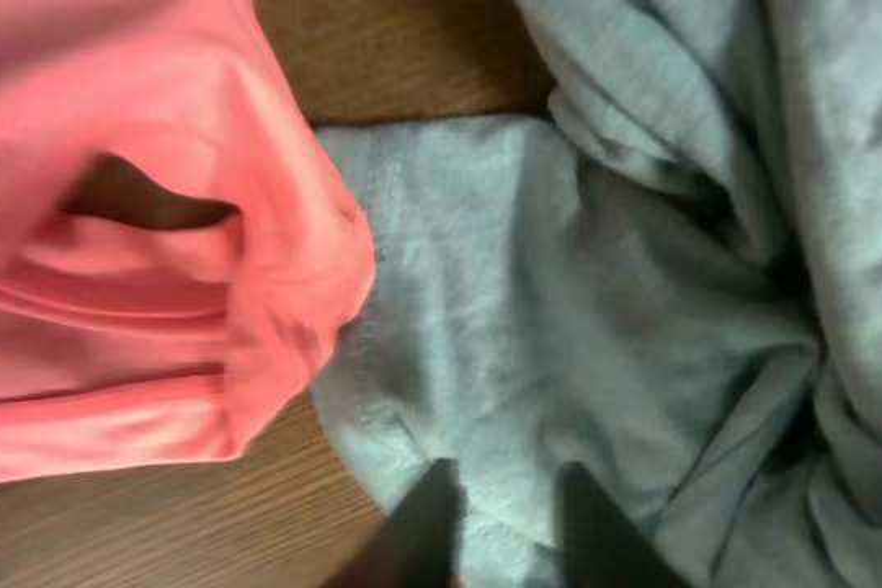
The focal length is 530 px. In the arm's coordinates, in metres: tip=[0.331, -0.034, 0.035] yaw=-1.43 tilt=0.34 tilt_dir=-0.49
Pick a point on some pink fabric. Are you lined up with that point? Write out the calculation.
Pink fabric: pixel (164, 329)
Where the gripper would land: (475, 410)
Offset right in the image ≈ -0.068 m
Offset up in the image ≈ 0.023 m
Image right, in the arm's axes = (cos(yaw), sin(yaw)) = (cos(-1.43), sin(-1.43)) = (0.140, -0.990)
Image up, in the arm's axes = (-sin(yaw), cos(yaw)) = (0.990, 0.140)
Move = offset right × image right + offset up × image up = -0.068 × (0.140, -0.990) + 0.023 × (0.990, 0.140) = (0.013, 0.071) m
New position = tip + move = (0.331, -0.034) + (0.013, 0.071) = (0.344, 0.037) m
Length of the move = √(0.013² + 0.071²) = 0.072 m
Lined up (within 0.02 m)? 0.072 ≥ 0.02, so no
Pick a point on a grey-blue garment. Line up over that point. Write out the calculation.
Grey-blue garment: pixel (701, 302)
Where the gripper would land: (475, 410)
Offset right in the image ≈ 0.049 m
Offset up in the image ≈ 0.029 m
Image right, in the arm's axes = (cos(yaw), sin(yaw)) = (cos(-1.43), sin(-1.43)) = (0.140, -0.990)
Image up, in the arm's axes = (-sin(yaw), cos(yaw)) = (0.990, 0.140)
Move = offset right × image right + offset up × image up = 0.049 × (0.140, -0.990) + 0.029 × (0.990, 0.140) = (0.036, -0.044) m
New position = tip + move = (0.331, -0.034) + (0.036, -0.044) = (0.367, -0.078) m
Length of the move = √(0.036² + (-0.044)²) = 0.057 m
Already lined up (within 0.02 m)? 0.057 ≥ 0.02, so no
